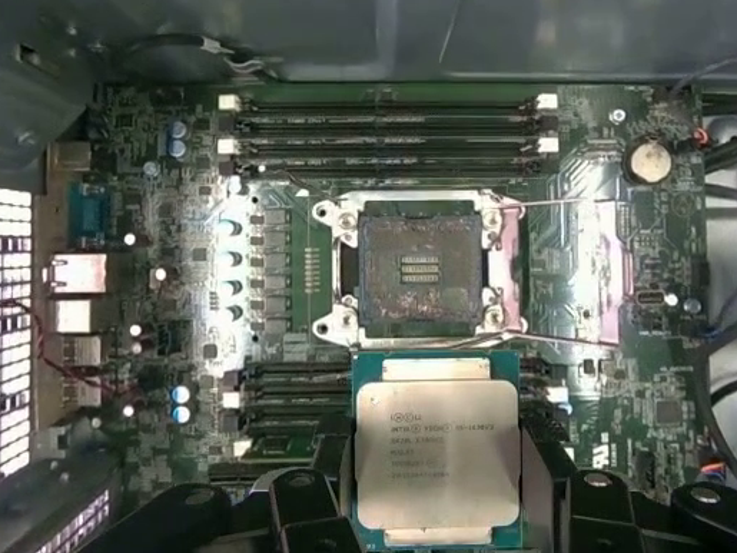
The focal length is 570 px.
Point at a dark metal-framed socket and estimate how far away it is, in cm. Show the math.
Pixel: (412, 270)
Opposite edges: (332, 269), (511, 265)
Span in the image = sqrt((511 - 332)^2 + (269 - 265)^2) = 179 px
Physical span: about 8.7 cm
Depth = focal length * physical span / span in the image = 570 * 8.7 / 179 = 27.7 cm
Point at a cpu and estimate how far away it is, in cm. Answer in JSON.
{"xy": [438, 453], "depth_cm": 14.4}
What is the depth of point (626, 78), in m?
0.281
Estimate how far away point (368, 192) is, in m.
0.277
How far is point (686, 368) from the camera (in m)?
0.280
